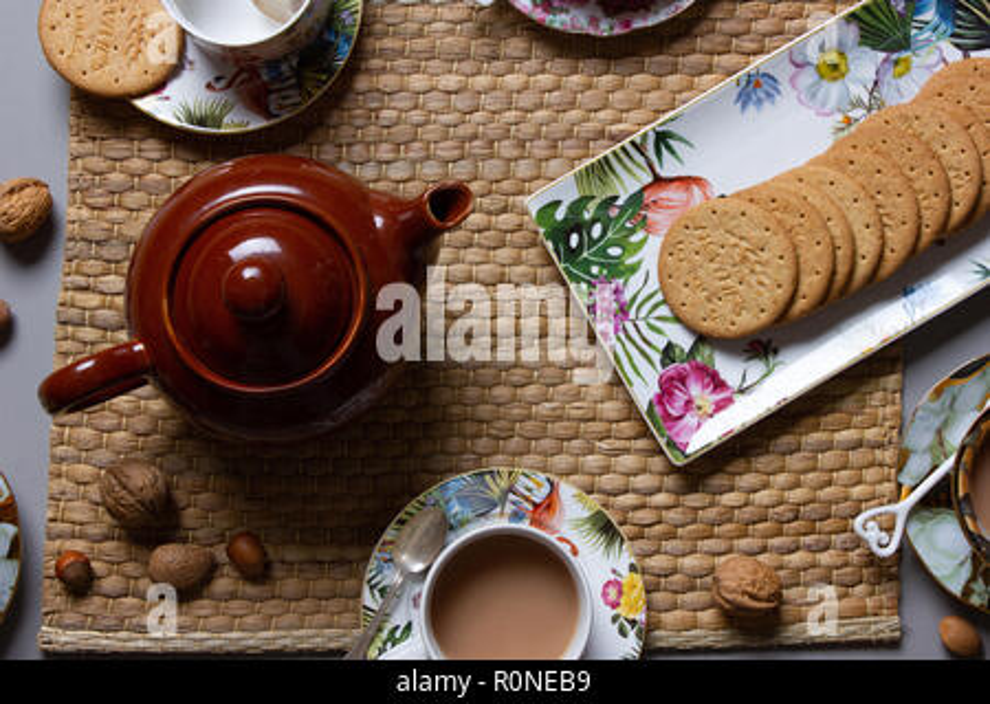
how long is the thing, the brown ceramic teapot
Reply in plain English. 0.222 m or so.
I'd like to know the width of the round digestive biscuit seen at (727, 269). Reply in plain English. Just about 0.074 m.
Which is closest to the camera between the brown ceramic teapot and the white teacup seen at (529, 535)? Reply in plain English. The brown ceramic teapot, by the look of it.
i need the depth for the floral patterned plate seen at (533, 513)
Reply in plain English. Roughly 0.797 m.
